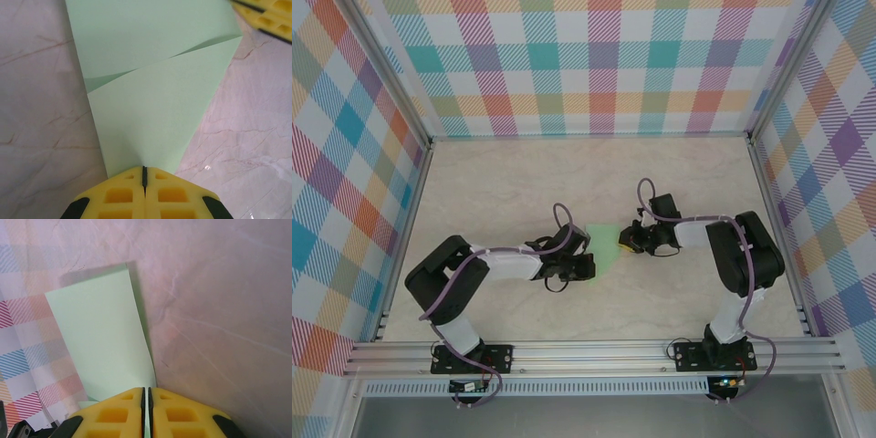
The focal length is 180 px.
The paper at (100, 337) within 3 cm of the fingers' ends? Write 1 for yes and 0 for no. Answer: 0
